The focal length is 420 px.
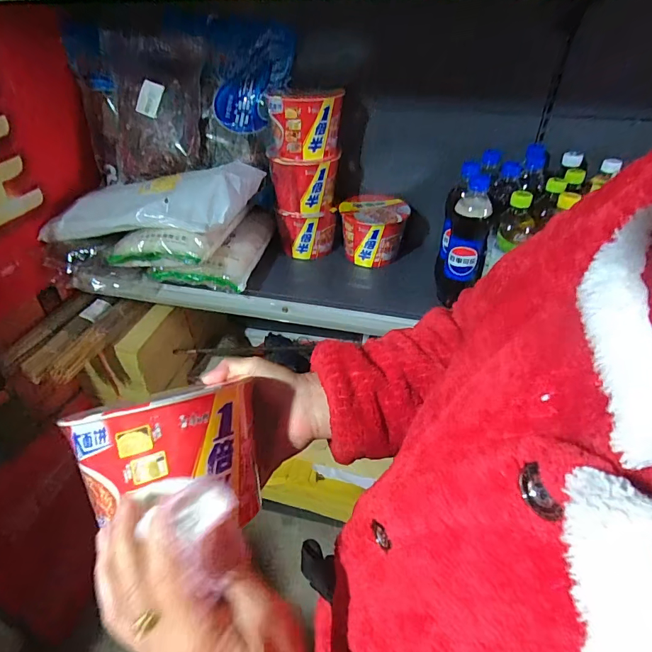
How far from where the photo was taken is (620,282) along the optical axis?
151 mm

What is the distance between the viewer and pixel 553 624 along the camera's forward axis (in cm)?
14.9

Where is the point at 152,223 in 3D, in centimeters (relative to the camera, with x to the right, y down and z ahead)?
(-31.1, -18.4, 76.2)

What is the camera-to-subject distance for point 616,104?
2.747ft

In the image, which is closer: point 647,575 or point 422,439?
point 647,575

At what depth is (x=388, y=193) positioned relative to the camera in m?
0.942

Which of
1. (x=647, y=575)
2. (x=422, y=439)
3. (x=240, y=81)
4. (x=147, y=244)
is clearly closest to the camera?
(x=647, y=575)

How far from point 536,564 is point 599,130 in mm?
965

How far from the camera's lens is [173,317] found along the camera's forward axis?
3.285 feet

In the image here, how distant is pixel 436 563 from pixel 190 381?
3.140 ft

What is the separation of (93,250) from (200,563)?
2.492ft

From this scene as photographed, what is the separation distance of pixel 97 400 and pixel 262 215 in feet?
1.892

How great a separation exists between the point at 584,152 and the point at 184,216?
0.799 m

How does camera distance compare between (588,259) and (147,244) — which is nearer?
(588,259)

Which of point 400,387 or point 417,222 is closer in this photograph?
point 400,387

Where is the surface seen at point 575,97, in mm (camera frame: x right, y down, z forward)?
(476, -437, 812)

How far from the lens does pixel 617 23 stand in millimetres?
745

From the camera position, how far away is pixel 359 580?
0.857ft

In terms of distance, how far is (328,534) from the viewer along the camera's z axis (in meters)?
1.243

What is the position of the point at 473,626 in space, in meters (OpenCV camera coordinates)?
(0.058, 0.118, 0.167)

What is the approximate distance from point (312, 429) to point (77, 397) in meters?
0.839

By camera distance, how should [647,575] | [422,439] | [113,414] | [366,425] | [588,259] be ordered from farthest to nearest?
[366,425]
[113,414]
[422,439]
[588,259]
[647,575]

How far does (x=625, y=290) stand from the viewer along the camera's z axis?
14.7 cm
